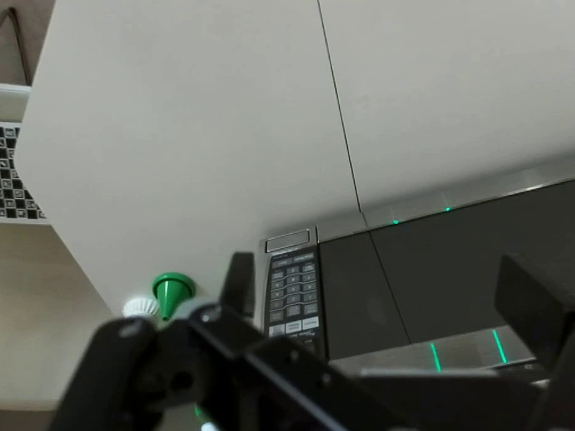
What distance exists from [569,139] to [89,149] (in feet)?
2.105

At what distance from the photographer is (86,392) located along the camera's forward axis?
8.8 cm

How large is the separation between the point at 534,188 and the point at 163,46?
0.474 meters

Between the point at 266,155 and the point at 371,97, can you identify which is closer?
the point at 371,97

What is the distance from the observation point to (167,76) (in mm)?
556

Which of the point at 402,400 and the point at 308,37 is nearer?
the point at 402,400

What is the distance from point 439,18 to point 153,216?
0.462 m

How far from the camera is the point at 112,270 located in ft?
2.437

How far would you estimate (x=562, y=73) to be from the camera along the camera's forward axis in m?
0.554

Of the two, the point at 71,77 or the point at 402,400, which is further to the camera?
the point at 71,77

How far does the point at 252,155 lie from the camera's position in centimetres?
61.8

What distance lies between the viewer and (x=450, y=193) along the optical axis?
0.598 m

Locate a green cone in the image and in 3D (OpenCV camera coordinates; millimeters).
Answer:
(172, 293), at (-181, 123, 723)

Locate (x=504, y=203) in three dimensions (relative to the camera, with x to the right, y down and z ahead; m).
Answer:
(0.263, -0.015, 0.549)

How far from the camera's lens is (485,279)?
470 millimetres

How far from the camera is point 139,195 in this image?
65.7 centimetres

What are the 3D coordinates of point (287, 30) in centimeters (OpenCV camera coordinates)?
(0.0, -21.2, 52.5)

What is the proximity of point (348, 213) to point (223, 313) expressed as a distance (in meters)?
0.566
